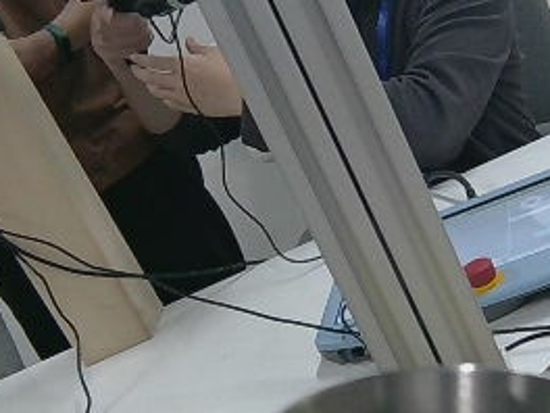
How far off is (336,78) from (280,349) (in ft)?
1.900

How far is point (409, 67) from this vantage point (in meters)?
1.164

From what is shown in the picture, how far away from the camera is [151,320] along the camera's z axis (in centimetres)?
121.5

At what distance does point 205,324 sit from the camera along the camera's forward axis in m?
1.156

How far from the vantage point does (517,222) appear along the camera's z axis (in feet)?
3.014

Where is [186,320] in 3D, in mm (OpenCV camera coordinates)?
(-108, 139, 1201)

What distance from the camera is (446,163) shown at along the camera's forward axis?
1.206 meters

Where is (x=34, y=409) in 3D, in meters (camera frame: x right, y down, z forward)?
(-0.279, 0.238, 1.158)

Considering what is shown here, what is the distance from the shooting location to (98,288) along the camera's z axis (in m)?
1.173

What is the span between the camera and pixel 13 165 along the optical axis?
3.716 feet

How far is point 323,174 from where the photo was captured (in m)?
0.470

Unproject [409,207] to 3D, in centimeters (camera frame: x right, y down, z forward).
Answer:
(6.6, 0.0, 47.4)

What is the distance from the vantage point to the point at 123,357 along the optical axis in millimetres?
1179

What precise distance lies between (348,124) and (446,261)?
0.284 feet

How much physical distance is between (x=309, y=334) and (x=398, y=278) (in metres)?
0.517

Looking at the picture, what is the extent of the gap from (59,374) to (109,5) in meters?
0.454

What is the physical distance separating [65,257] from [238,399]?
332 millimetres
